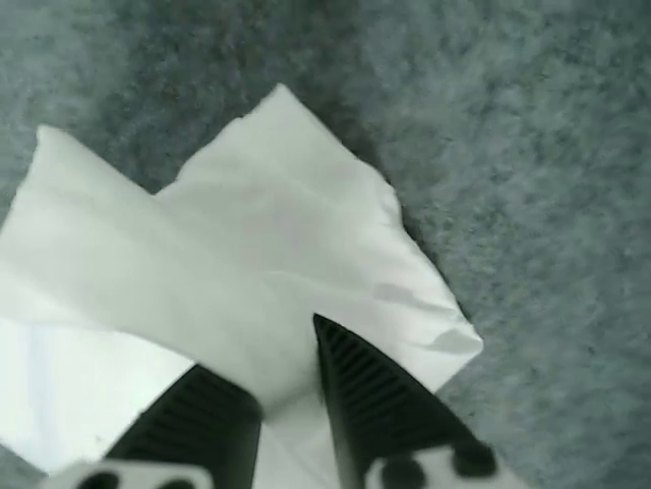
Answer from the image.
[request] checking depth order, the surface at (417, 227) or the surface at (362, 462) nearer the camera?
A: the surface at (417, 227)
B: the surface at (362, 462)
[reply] B: the surface at (362, 462)
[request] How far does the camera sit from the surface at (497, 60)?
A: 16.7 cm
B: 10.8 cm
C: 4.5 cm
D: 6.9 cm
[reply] A: 16.7 cm
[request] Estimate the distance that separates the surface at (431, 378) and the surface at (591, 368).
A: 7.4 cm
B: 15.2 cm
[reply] A: 7.4 cm
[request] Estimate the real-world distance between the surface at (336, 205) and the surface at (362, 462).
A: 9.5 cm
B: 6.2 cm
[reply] A: 9.5 cm
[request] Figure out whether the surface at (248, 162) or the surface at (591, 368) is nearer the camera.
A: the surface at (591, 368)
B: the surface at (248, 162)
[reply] B: the surface at (248, 162)
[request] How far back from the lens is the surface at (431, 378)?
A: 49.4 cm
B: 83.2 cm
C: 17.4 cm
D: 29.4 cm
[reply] C: 17.4 cm
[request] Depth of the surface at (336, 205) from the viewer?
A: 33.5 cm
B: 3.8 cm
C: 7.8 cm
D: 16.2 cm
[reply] D: 16.2 cm
